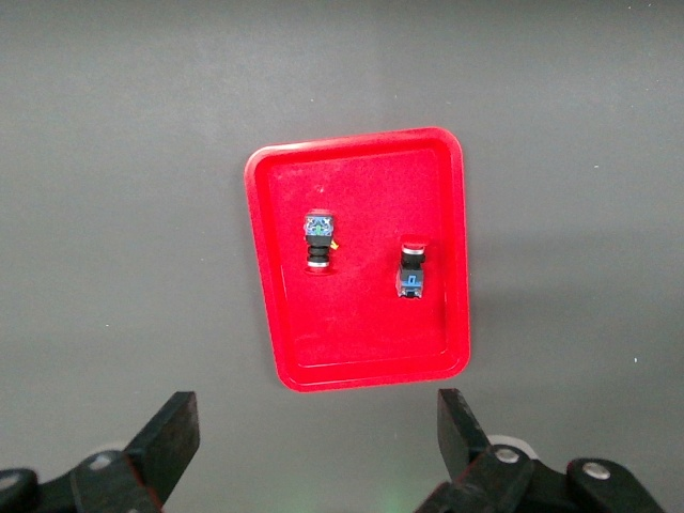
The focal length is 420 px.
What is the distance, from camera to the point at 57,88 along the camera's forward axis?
0.502m

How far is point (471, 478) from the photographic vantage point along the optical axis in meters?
0.096

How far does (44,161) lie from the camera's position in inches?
20.60

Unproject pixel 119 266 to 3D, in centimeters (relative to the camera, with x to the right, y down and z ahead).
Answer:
(-30.6, 0.8, 55.8)

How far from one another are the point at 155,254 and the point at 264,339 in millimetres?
187

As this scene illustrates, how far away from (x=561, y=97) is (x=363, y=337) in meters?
0.399

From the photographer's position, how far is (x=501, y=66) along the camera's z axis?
49.8 cm

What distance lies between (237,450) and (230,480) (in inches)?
2.24

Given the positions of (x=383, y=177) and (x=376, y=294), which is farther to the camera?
(x=376, y=294)

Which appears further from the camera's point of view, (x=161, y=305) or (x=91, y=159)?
(x=161, y=305)

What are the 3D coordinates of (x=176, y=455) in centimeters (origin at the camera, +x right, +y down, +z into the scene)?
(-5.4, 6.3, 13.2)

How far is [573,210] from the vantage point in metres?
0.541

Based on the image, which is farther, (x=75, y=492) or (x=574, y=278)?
(x=574, y=278)

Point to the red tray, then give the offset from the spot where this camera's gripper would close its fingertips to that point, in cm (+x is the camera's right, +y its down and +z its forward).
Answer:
(358, 160), offset (2.7, -18.9, 36.1)

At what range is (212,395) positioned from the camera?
0.607m

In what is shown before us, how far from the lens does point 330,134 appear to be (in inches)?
20.34

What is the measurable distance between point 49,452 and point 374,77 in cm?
72.2

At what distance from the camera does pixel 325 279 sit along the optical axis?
0.564 m
